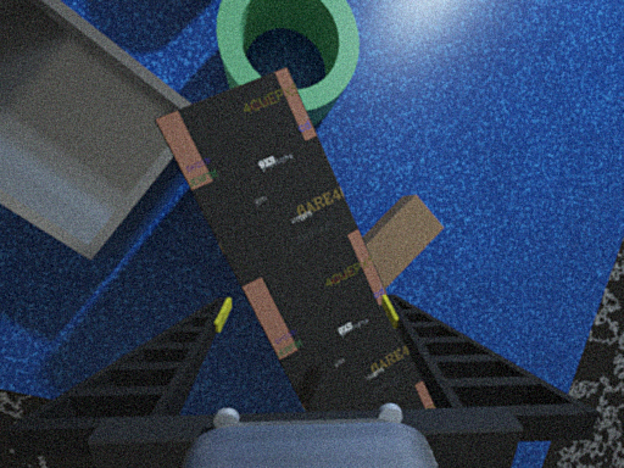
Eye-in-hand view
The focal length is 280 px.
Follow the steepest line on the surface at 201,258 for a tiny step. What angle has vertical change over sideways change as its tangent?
0°
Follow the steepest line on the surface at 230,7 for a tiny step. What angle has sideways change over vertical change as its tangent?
90°
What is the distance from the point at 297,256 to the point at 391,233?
5 inches
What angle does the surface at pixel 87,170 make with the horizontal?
0°
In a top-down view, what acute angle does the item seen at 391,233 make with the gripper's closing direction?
43°
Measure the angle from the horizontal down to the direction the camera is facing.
79°
